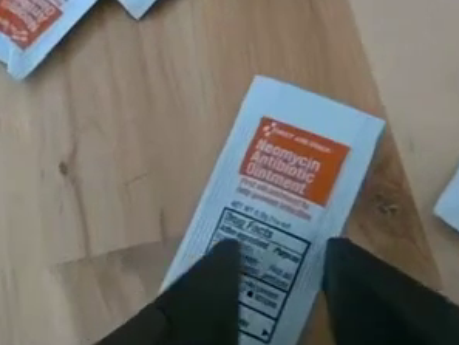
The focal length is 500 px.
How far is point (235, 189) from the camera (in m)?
0.108
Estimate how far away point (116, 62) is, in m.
0.118
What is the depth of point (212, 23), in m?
0.117
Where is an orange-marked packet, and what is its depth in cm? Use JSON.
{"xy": [294, 158], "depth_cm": 10.8}
